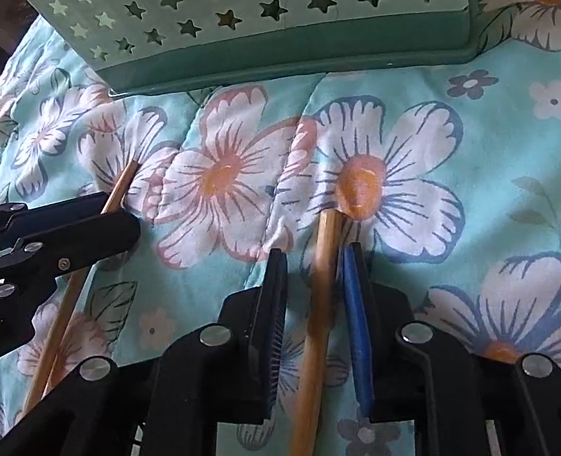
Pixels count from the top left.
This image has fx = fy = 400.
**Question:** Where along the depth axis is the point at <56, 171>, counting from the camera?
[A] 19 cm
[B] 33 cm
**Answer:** A

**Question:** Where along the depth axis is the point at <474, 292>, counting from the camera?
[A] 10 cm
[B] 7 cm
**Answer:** A

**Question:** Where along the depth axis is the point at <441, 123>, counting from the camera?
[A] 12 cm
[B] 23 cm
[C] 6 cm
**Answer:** A

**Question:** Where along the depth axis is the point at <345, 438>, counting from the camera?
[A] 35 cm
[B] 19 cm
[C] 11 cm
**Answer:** C

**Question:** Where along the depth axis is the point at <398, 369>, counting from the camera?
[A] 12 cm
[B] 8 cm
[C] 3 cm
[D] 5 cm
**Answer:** B

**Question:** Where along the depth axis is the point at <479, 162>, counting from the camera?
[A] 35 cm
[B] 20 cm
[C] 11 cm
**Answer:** C

